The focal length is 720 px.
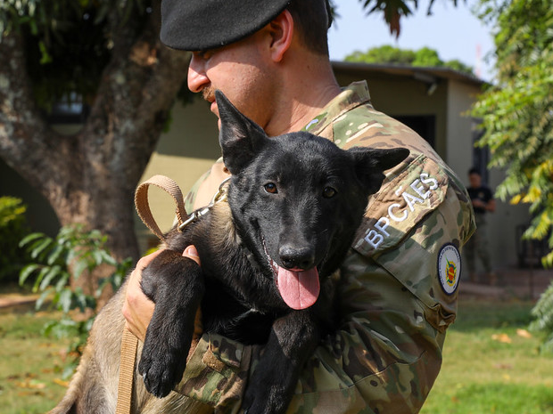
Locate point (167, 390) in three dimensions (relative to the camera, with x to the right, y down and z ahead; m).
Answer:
(-0.26, 0.44, 1.72)

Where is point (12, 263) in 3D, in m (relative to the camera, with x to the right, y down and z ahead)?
(-4.62, 0.98, 12.68)

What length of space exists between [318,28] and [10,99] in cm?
656

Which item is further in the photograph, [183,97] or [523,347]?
[183,97]

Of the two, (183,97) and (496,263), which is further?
(496,263)

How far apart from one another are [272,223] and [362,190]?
0.84ft

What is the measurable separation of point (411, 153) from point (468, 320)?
328 inches

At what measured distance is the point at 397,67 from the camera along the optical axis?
38.8 ft

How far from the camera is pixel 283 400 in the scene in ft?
5.42

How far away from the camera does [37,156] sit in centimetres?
814

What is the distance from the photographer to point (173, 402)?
2.05 m

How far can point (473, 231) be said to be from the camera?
2014 millimetres

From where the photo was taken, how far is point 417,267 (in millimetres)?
1732

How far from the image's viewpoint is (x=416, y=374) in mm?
1721

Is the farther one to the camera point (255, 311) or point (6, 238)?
point (6, 238)

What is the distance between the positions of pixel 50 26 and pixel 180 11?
6107mm

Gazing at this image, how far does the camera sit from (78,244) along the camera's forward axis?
16.6ft

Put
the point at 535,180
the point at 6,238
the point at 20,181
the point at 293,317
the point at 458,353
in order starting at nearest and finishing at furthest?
the point at 293,317 → the point at 535,180 → the point at 458,353 → the point at 6,238 → the point at 20,181

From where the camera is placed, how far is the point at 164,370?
67.5 inches

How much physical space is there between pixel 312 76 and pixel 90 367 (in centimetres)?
121

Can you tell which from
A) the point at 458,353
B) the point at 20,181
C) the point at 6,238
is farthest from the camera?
the point at 20,181

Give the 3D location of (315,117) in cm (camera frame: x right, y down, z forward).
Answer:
(12, -28, 224)

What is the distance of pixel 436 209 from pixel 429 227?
0.17 ft
